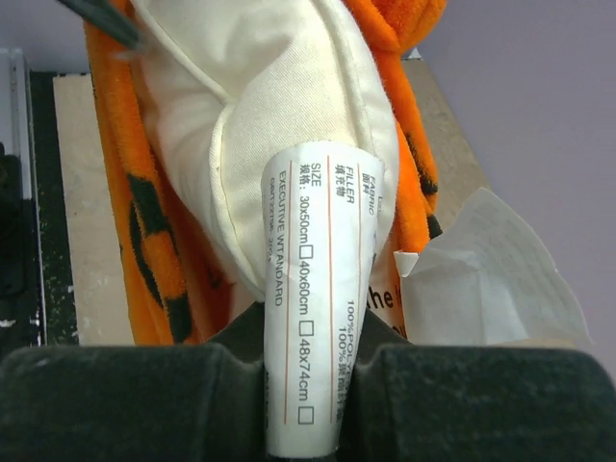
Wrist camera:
A string stretched from the spot at pixel (147,113) to the spot at pixel (61,40) would measure 0.631 m.
A string stretched from the spot at pixel (444,44) to the pillow at (269,87) would measure 0.798 m.
A string stretched from the spot at pixel (145,253) to the spot at pixel (306,393) would measure 0.091 m.
